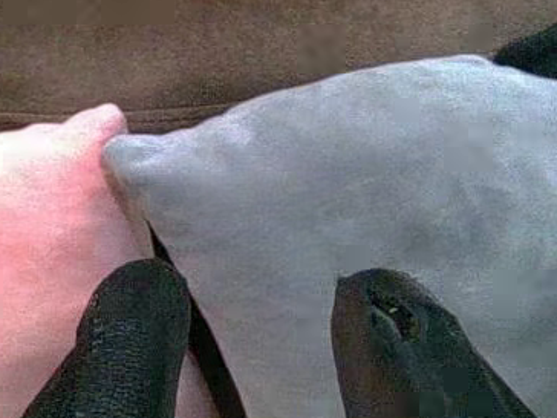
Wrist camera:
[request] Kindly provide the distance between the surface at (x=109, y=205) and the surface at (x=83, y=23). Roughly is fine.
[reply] 12cm
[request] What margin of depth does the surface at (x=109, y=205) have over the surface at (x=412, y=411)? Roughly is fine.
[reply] 24cm
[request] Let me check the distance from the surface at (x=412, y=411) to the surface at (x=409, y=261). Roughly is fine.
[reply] 22cm
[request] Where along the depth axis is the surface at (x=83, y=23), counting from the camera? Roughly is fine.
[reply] 36cm
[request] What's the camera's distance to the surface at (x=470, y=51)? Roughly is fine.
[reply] 34cm
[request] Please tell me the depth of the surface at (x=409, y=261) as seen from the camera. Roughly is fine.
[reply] 28cm
